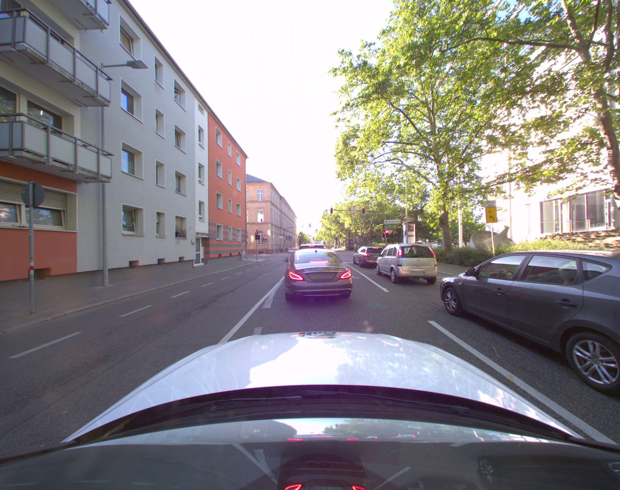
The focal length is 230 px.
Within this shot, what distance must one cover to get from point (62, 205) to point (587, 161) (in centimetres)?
1788

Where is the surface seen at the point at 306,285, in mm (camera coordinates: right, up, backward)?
(-194, -1010, -5678)

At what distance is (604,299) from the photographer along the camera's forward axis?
242 centimetres

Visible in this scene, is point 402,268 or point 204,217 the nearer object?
point 402,268

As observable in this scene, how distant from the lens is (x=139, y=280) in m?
10.6

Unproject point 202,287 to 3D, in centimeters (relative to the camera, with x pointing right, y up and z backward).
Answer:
(-449, -173, -928)

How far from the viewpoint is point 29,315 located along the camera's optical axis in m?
5.50

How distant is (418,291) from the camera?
7.68 metres

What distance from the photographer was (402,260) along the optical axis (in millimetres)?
8989

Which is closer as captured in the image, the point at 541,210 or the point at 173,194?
the point at 173,194

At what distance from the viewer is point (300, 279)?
228 inches

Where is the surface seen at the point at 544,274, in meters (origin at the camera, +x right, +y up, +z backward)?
(3.38, -0.45, -3.40)

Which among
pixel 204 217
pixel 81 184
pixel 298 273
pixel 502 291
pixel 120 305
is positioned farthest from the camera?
pixel 204 217

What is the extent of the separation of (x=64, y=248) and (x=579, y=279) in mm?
12637

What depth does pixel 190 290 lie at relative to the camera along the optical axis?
8.62 m

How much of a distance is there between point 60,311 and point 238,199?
67.7ft

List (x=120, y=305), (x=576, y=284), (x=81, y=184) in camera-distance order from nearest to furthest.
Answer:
(x=576, y=284) < (x=120, y=305) < (x=81, y=184)

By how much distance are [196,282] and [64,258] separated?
14.4 feet

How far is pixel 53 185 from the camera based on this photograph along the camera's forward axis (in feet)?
24.7

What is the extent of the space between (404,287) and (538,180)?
668cm

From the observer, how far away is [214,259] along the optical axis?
64.0ft

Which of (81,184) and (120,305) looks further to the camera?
(81,184)

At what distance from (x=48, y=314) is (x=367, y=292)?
8.25 metres
